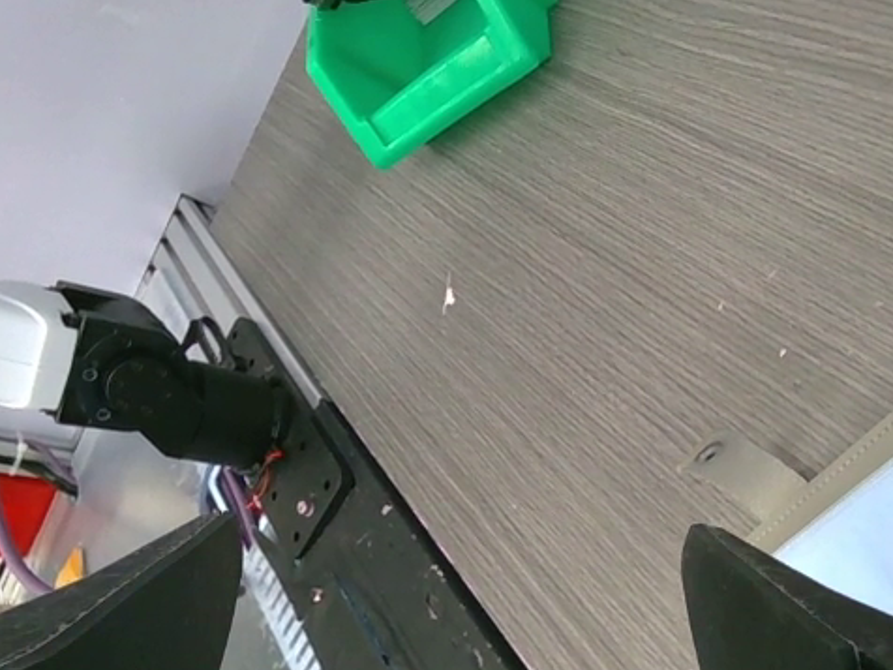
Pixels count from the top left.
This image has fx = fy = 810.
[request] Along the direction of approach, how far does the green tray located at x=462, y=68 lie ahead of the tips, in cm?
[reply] 32.3 cm
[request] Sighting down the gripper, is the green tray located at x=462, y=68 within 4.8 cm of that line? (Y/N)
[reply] N
